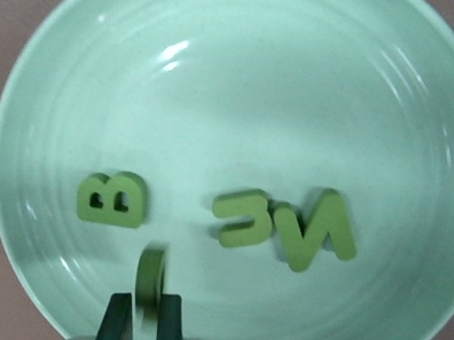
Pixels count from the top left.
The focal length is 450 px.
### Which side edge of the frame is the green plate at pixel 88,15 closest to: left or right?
Left

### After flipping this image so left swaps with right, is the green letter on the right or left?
Right

